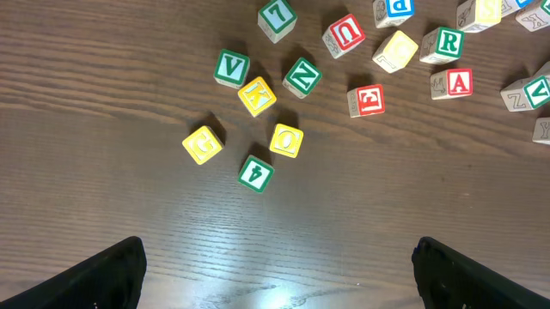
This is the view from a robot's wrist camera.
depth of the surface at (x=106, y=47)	0.299 meters
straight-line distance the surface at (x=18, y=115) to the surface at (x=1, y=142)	0.035 meters
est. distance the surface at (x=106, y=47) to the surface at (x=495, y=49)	0.452 meters
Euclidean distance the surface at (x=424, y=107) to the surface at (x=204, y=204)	0.284 meters
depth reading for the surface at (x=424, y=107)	0.334 meters
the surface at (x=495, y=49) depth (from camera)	0.337 meters
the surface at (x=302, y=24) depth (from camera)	0.315 meters
